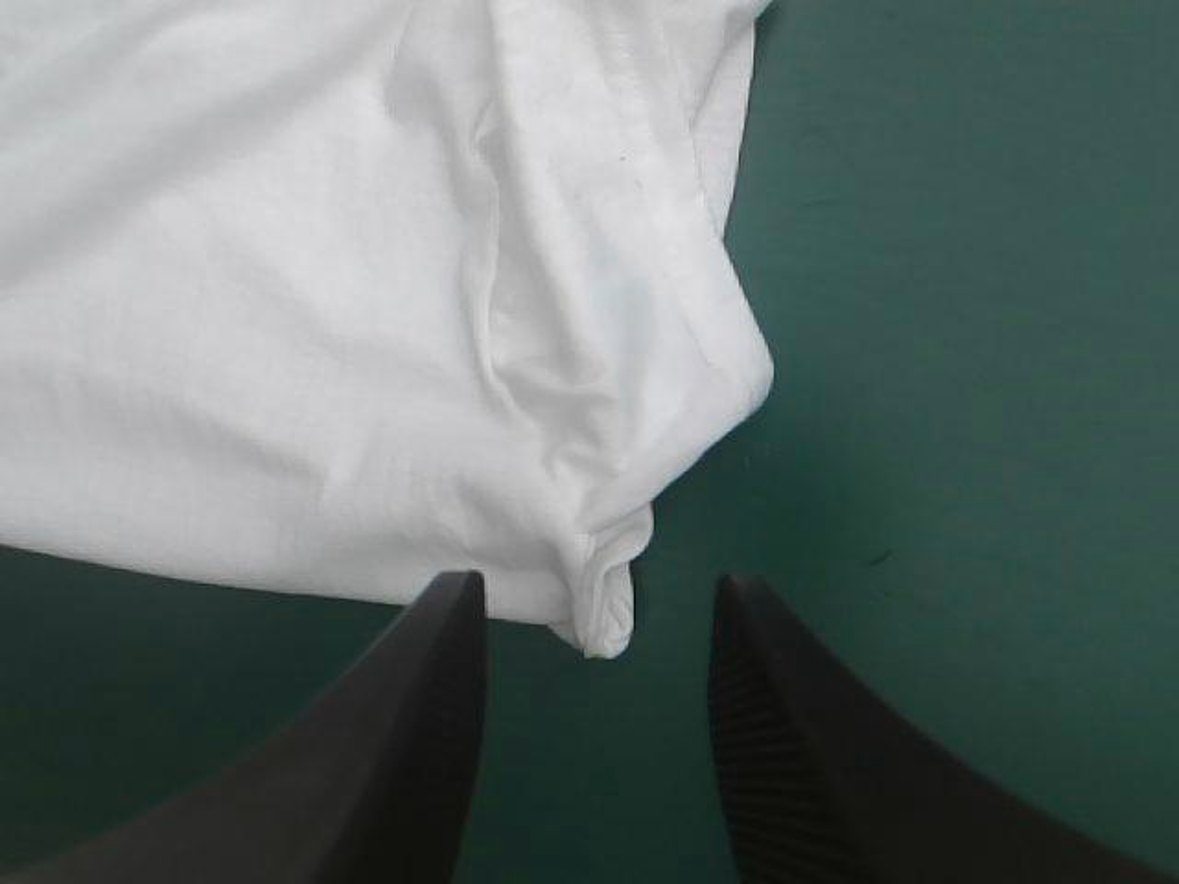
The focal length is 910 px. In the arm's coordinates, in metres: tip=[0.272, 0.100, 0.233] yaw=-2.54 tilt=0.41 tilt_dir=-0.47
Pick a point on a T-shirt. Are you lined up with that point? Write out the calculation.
T-shirt: at (608, 553)
Spot straight below the gripper: (694, 506)
Error right in the image ≈ -0.022 m
Error up in the image ≈ -0.011 m
Image right, in the arm's axes = (cos(yaw), sin(yaw)) = (cos(-2.54), sin(-2.54)) = (-0.824, -0.566)
Image up, in the arm's axes = (-sin(yaw), cos(yaw)) = (0.566, -0.824)
Move = error right · image right + error up · image up = -0.022 · (-0.824, -0.566) + (-0.011) · (0.566, -0.824) = (0.012, 0.022) m
Target = tip + move = (0.272, 0.100) + (0.012, 0.022) = (0.284, 0.122) m
Length of the move = √(0.012² + 0.022²) = 0.025 m
Lined up (within 0.02 m)? 0.025 ≥ 0.02, so no
